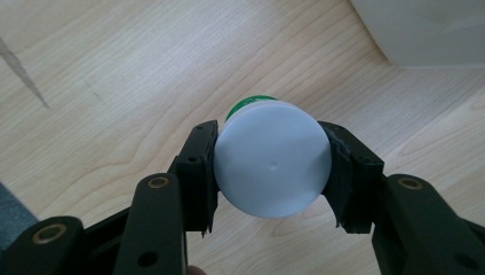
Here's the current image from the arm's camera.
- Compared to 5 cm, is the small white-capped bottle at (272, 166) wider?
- no
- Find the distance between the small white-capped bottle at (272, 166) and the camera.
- roughly 7.8 cm
